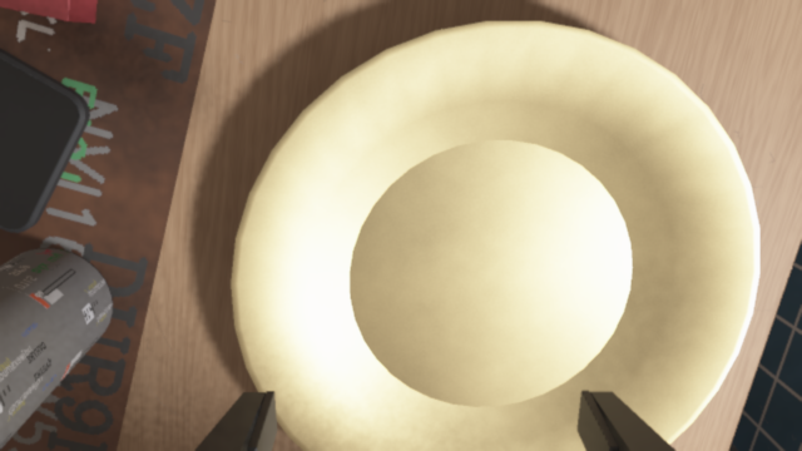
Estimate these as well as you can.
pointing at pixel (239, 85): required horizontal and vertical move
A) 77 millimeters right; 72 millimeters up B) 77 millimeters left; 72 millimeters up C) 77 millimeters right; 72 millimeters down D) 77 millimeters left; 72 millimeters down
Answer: B
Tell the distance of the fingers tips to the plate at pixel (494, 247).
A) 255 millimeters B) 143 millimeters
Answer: B
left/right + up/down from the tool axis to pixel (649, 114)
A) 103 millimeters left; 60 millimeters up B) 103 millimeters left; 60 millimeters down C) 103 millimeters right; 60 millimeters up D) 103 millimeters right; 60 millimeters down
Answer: C
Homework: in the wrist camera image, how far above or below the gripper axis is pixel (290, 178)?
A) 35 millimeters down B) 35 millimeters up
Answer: B
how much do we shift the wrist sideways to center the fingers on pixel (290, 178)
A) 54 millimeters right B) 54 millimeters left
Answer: B
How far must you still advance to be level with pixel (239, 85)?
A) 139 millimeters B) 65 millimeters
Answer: A
